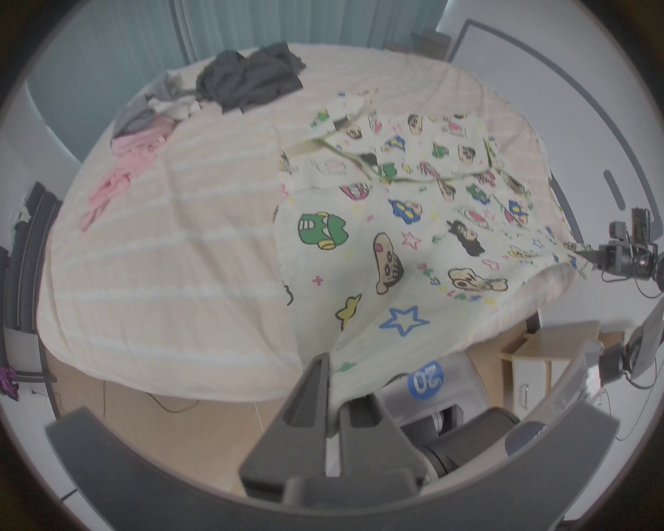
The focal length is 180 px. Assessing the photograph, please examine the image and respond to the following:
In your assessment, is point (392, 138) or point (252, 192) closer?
point (252, 192)

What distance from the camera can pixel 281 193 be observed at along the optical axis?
0.23m

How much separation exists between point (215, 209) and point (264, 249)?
0.336ft

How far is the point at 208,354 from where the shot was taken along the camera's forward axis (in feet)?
0.55

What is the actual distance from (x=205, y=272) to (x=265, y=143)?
0.23 meters

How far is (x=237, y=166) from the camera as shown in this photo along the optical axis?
0.24 meters

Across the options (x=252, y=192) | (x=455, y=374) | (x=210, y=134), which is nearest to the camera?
(x=252, y=192)

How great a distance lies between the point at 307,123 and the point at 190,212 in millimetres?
258

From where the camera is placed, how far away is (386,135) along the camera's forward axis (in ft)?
0.93

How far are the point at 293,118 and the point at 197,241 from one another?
29.0cm

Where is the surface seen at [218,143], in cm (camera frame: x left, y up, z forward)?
(21.2, 22.9, 25.9)

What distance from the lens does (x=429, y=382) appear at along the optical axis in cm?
32.1

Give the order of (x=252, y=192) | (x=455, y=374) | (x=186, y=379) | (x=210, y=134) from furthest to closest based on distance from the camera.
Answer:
(x=455, y=374) > (x=210, y=134) > (x=252, y=192) > (x=186, y=379)

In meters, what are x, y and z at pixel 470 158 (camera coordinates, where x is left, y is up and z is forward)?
(-0.286, 0.223, 0.276)

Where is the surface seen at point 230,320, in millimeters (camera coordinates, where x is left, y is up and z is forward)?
(114, -61, 179)

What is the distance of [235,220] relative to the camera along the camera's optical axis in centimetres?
21.5

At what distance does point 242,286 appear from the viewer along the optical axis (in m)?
0.19

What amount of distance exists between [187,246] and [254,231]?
3.83 inches

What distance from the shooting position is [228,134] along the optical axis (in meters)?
0.27

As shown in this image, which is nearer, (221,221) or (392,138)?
(221,221)

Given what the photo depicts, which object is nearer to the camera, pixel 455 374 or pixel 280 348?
pixel 280 348

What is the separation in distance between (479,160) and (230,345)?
1.717ft

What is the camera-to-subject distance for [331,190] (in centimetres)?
22.5
